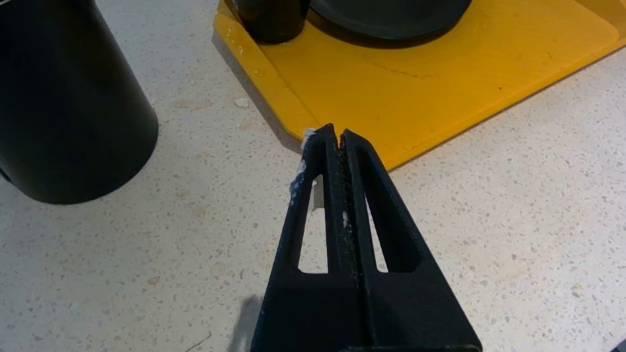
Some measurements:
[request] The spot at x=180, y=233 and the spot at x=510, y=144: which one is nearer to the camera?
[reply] spot at x=180, y=233
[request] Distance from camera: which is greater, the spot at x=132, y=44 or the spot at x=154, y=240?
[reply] spot at x=132, y=44
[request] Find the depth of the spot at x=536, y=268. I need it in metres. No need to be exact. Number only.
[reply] 0.33
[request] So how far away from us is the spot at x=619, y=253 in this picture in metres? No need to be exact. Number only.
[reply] 0.34
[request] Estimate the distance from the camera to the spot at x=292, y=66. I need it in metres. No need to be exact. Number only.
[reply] 0.44
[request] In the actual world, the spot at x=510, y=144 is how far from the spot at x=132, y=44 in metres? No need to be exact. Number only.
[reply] 0.40
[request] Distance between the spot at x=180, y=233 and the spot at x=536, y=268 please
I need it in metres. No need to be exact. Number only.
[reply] 0.27
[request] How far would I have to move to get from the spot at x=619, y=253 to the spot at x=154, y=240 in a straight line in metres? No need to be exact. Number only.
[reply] 0.36
